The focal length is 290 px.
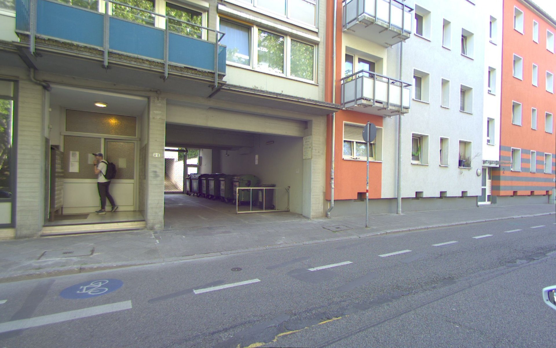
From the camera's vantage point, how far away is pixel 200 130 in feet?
43.5

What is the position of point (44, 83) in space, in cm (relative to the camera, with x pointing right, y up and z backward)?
(-528, 198, -638)

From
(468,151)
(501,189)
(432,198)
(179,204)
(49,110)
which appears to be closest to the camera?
(49,110)

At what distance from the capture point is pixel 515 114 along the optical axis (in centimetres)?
1813

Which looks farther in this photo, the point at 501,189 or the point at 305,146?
the point at 501,189

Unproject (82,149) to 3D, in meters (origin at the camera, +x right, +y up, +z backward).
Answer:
(-6.07, 0.78, -8.74)

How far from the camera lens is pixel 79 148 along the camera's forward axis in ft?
28.5

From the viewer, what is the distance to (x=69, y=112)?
8.64 m

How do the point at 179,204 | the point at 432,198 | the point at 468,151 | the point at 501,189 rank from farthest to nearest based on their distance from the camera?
the point at 501,189
the point at 468,151
the point at 432,198
the point at 179,204

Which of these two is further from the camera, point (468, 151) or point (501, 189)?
point (501, 189)

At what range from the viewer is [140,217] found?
765cm

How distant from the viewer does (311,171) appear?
10103 mm

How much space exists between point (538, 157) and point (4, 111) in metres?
28.0

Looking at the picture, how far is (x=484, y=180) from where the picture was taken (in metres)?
16.9

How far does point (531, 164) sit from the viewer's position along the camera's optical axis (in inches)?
757

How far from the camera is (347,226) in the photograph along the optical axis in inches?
345

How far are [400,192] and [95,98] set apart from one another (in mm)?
11488

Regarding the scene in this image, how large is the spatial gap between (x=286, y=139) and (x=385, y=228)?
5248 millimetres

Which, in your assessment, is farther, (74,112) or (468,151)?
(468,151)

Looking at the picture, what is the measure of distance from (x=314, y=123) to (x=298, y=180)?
7.22 ft

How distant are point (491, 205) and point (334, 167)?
10.8 meters

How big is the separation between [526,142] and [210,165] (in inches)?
822

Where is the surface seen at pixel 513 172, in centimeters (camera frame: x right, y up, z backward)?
(1465, 22, -1786)
